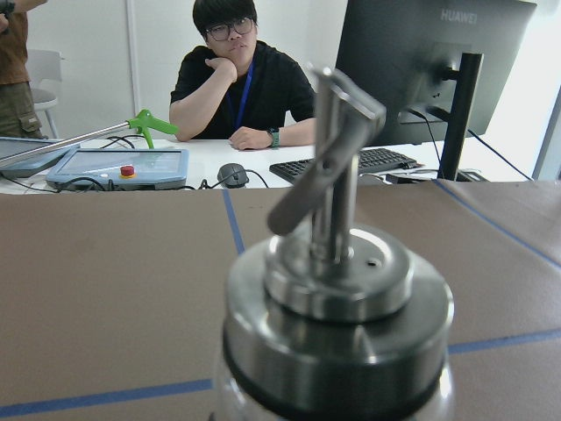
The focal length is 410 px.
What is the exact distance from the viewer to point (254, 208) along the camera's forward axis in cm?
62.0

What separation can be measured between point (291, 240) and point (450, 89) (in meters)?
0.849

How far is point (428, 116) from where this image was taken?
0.903 m

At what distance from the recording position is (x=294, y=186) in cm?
15.5

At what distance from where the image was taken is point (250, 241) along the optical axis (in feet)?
1.722

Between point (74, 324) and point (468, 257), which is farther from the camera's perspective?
point (468, 257)

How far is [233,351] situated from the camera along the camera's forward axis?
16.3 centimetres

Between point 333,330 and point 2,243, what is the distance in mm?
478

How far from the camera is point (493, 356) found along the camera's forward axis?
0.367m

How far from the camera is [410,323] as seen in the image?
0.156 meters

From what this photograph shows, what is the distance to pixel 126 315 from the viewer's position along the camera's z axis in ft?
1.250

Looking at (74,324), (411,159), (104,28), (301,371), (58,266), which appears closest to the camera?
(301,371)

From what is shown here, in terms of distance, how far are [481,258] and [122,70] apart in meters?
2.241

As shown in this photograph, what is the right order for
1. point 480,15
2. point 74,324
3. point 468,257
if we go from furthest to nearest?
point 480,15
point 468,257
point 74,324

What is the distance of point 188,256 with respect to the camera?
0.482 meters

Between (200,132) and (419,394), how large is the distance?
1252 millimetres

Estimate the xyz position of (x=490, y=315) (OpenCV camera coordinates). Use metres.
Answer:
(0.218, 0.111, 0.422)

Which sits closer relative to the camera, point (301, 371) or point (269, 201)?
point (301, 371)

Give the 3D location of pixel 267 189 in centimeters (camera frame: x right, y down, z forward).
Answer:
(-2.3, -3.3, 69.1)

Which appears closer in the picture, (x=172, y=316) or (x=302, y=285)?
(x=302, y=285)

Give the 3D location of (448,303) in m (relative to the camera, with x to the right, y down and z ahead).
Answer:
(0.069, 0.039, 0.169)

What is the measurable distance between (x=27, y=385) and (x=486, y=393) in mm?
357

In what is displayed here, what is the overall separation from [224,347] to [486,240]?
51.7 centimetres
